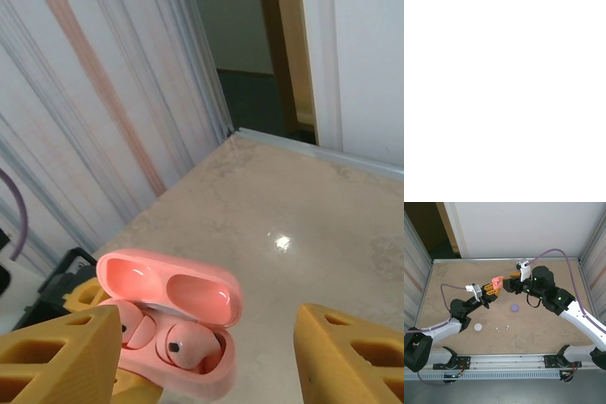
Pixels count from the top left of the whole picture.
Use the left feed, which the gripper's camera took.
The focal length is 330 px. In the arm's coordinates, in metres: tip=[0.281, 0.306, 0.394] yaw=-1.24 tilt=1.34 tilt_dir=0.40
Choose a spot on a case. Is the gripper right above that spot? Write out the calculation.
Case: pixel (192, 380)
Spot straight below the gripper: (235, 365)
Error right in the image ≈ -0.014 m
Error up in the image ≈ -0.004 m
Image right, in the arm's axes = (cos(yaw), sin(yaw)) = (cos(-1.24), sin(-1.24)) = (0.325, -0.946)
Image up, in the arm's axes = (-sin(yaw), cos(yaw)) = (0.946, 0.325)
Move = error right × image right + error up × image up = -0.014 × (0.325, -0.946) + (-0.004) × (0.946, 0.325) = (-0.008, 0.012) m
Target = tip + move = (0.281, 0.306) + (-0.008, 0.012) = (0.273, 0.318) m
Length of the move = √((-0.008)² + 0.012²) = 0.014 m
Lined up (within 0.02 m)? 0.014 < 0.02, so yes
